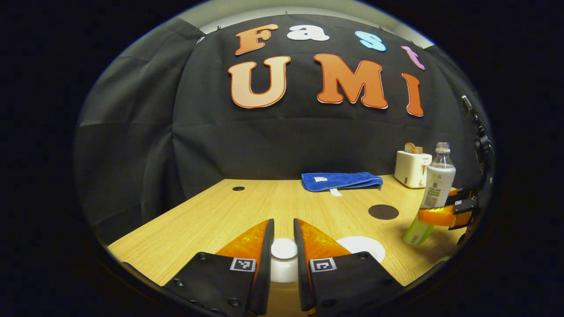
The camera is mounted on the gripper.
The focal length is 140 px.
### From the camera, how far is the spot at pixel (x=372, y=234)?
23.1 centimeters.

### please estimate depth for the wooden table near (x=212, y=220)
32.2 centimeters.

### Please compare the white teacup lid near (x=284, y=248) and the dark round coaster near (x=384, y=212) and say which is nearer to the camera.
The white teacup lid.

